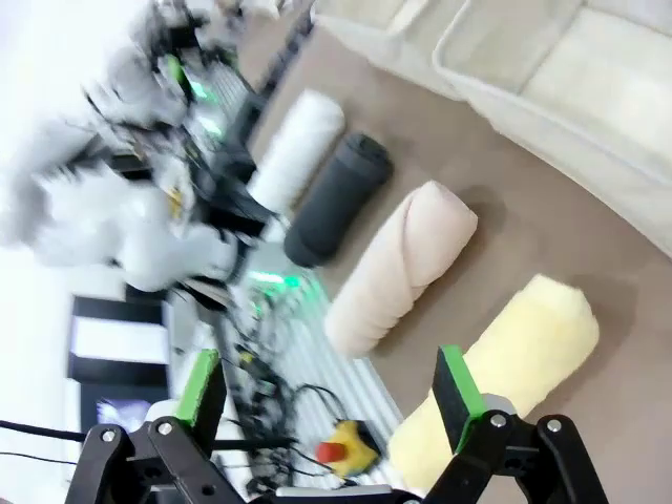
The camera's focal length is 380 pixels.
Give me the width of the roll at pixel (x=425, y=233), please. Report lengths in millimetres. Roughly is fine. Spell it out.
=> seventy-four millimetres
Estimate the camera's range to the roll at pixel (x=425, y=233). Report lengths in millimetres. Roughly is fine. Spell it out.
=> three hundred fifty-nine millimetres
